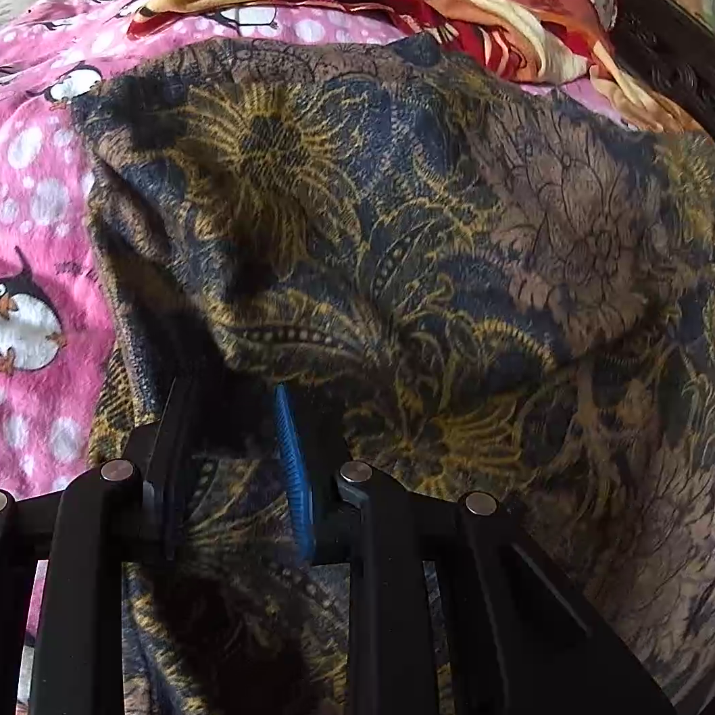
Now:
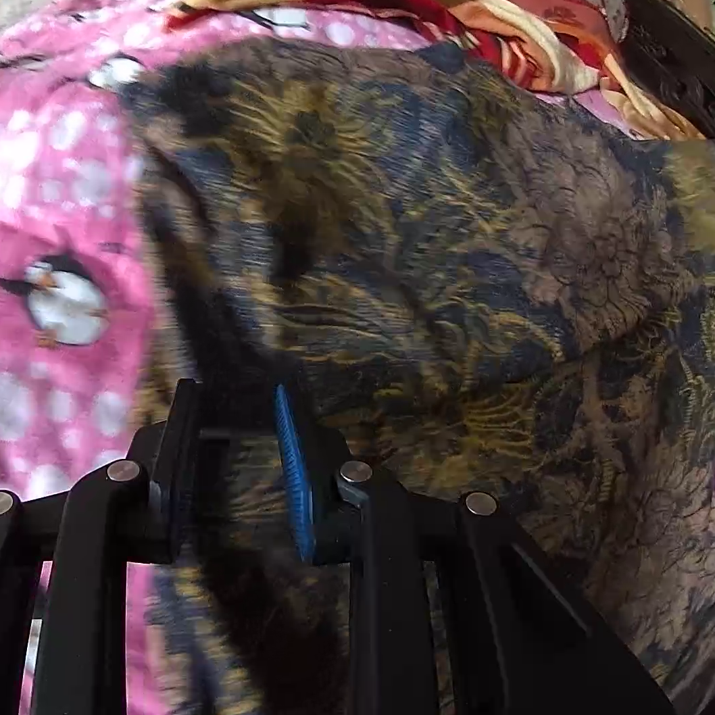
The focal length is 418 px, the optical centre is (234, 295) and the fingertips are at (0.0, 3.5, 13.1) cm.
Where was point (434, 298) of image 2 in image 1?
[409, 309]
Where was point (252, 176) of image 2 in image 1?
[206, 189]
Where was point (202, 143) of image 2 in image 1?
[154, 156]
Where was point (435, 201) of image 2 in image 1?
[409, 204]
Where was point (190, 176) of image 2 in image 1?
[142, 192]
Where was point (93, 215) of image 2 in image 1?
[50, 235]
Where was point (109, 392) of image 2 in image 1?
[64, 418]
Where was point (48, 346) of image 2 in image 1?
[6, 371]
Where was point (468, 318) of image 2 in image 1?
[448, 328]
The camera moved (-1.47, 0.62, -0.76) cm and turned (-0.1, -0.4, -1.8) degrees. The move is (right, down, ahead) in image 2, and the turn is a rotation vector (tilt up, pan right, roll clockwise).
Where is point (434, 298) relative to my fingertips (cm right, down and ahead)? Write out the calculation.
In image 1: (409, 309)
Lens distortion: too large to triangulate
Depth: about 15.3 cm
Right of the camera: about 8.0 cm
Down from the camera: about 0.1 cm
Offset = (right, down, depth) - fingertips = (8.0, 0.1, 15.3) - (0.0, 3.5, 13.1) = (8.0, -3.4, 2.2) cm
Would closing now pinch that exact spot? no
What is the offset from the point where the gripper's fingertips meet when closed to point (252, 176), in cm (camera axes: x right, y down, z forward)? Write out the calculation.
In image 1: (206, 189)
Lens distortion: small
Corrected for the turn = (206, 189) rotated by (0.1, 0.4, 1.8) degrees = (212, 187)
Parallax in x = 212 - 252 = -40 px
Pixels from centre = 212 - 234 = -22 px
Depth = (focal length * move right - pixels from centre * move ahead) / parallax = (418 * (-1.47) - (-22) * (-0.76)) / (-40) = (-614.46 - 16.72) / (-40) = -631.18 / (-40) = 15.8 cm
Right of the camera: about 0.7 cm
Down from the camera: about -4.7 cm
Offset = (right, down, depth) - fingertips = (0.7, -4.7, 15.8) - (0.0, 3.5, 13.1) = (0.7, -8.2, 2.7) cm
Would closing now pinch that exact spot? no
